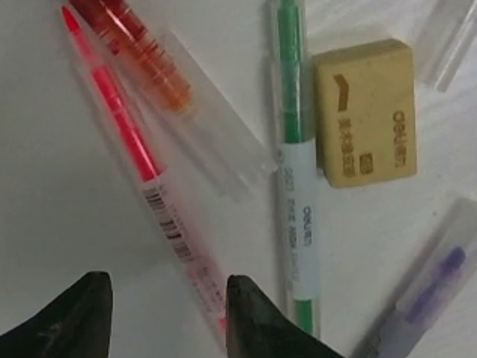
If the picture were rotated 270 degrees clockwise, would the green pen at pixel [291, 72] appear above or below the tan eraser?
below
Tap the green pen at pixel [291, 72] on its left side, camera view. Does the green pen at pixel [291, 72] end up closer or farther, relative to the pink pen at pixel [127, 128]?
farther
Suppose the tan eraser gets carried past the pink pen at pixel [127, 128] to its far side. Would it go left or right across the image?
left
